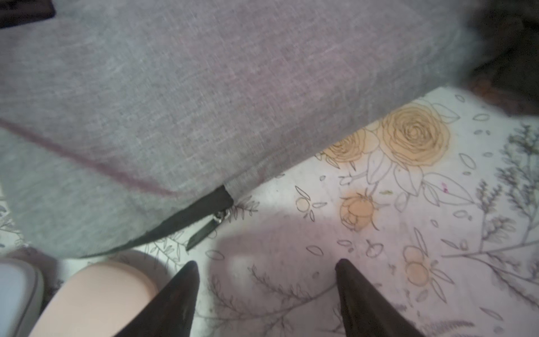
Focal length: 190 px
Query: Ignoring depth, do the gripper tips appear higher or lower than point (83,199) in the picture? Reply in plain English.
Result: The gripper tips are lower in the picture.
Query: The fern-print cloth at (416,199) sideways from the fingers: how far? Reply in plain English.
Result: The left/right gap between the gripper fingers and the fern-print cloth at (416,199) measures 8.3 cm to the right.
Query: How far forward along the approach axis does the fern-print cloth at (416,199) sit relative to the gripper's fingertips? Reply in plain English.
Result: The approach depth from the fingertips to the fern-print cloth at (416,199) is about 2.4 cm.
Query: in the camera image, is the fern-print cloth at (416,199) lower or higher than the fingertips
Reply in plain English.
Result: The fern-print cloth at (416,199) is higher in the camera image.
